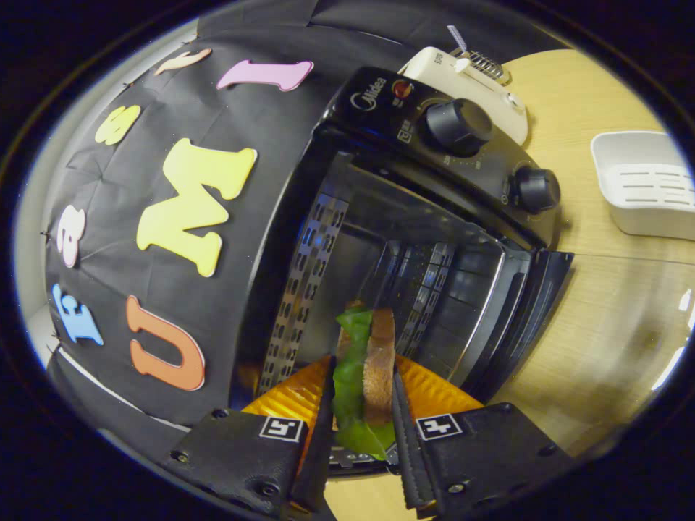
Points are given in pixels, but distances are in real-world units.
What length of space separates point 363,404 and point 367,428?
15mm

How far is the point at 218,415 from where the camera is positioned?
0.060m

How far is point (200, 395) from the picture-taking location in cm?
50.3

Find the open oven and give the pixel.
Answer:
(407, 238)

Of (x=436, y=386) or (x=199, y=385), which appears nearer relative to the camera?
(x=436, y=386)

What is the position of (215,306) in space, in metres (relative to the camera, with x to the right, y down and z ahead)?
(-0.330, 0.128, 0.503)

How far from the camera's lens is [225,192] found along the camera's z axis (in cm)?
48.3

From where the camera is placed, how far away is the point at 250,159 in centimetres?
47.8

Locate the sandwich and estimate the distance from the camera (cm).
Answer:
[364,362], 11.0 cm

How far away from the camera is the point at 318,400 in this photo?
0.287ft

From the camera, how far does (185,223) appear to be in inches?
18.85

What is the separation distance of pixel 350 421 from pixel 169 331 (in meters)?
0.652

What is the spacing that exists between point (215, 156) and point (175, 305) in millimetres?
451

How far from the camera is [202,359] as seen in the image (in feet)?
1.659

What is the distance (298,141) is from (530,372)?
24.34 inches

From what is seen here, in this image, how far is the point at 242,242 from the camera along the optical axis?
1.646 feet

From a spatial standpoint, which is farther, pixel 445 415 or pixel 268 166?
pixel 268 166

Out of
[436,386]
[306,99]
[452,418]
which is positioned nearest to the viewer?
[452,418]

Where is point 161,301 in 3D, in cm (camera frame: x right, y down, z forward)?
(-51.2, 12.2, 47.5)
